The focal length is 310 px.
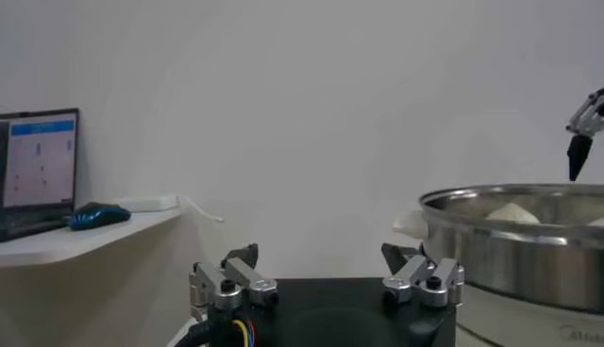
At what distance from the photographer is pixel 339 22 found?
65.1 centimetres

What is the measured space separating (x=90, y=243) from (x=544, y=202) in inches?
26.33

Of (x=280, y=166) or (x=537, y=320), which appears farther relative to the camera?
(x=280, y=166)

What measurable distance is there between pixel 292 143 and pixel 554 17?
591 mm

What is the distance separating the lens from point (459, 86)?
2.112 ft

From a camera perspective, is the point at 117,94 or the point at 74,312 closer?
the point at 117,94

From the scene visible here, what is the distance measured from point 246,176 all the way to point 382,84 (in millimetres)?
353

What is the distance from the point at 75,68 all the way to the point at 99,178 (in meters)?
0.256

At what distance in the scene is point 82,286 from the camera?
0.733 metres

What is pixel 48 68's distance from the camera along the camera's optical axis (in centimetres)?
70.3

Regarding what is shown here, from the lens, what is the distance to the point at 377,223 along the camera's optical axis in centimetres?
67.7

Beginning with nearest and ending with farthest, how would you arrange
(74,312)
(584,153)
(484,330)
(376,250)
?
1. (484,330)
2. (584,153)
3. (376,250)
4. (74,312)

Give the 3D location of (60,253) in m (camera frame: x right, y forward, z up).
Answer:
(-0.302, 0.380, -0.095)

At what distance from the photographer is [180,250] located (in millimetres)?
710

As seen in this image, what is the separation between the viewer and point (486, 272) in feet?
0.973

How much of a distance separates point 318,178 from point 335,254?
17.3cm

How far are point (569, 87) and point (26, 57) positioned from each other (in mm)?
1187

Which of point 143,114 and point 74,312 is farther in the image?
point 74,312

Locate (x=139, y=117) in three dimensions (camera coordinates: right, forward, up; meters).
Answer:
(-0.373, 0.693, 0.133)

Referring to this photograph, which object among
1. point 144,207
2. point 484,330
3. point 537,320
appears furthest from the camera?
point 144,207

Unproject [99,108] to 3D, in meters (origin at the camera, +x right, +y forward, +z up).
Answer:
(-0.467, 0.699, 0.154)

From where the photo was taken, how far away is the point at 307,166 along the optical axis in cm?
67.5

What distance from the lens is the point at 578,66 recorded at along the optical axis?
624 millimetres
